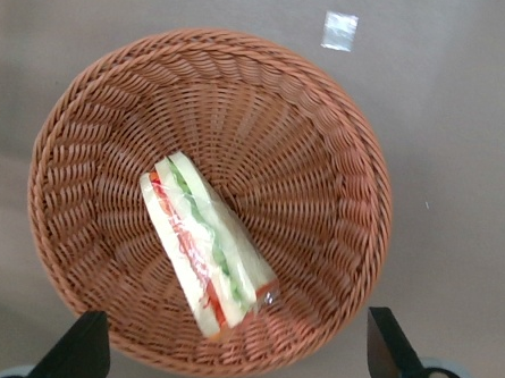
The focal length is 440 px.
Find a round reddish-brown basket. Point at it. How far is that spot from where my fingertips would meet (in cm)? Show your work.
Where the fingertips would meet: pixel (235, 295), depth ≈ 16.3 cm
Round reddish-brown basket: pixel (288, 150), depth ≈ 38.5 cm
Forward = object depth - fingertip depth = 38.5 - 16.3 = 22.2 cm
Right of the fingertips ≈ 3.0 cm
Down from the fingertips ≈ -5.6 cm
Total distance = √(forward² + right² + down²) = √(22.2² + 3.0² + (-5.6)²) = 23.1 cm
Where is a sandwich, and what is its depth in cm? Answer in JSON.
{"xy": [227, 280], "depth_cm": 30.5}
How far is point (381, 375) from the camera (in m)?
0.128
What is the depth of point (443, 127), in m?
0.392
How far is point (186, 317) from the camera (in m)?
0.416
